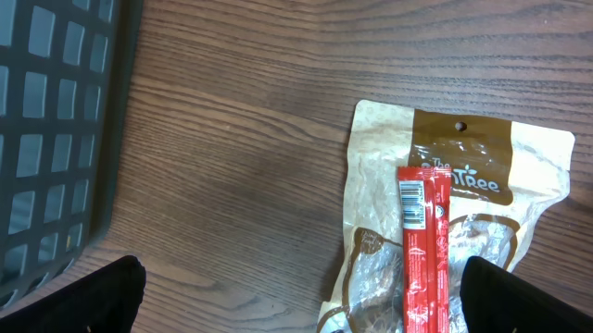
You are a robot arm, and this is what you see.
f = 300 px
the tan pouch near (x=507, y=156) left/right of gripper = right
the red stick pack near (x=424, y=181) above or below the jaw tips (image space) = above
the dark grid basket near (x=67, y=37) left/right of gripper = left
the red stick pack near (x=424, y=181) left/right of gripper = right
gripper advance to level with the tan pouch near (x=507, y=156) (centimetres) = 12.2
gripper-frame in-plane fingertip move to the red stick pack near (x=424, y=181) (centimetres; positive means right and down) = [8.7, 2.6]
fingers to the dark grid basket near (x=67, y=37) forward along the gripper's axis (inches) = 5.2
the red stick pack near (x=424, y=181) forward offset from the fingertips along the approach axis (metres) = 0.108
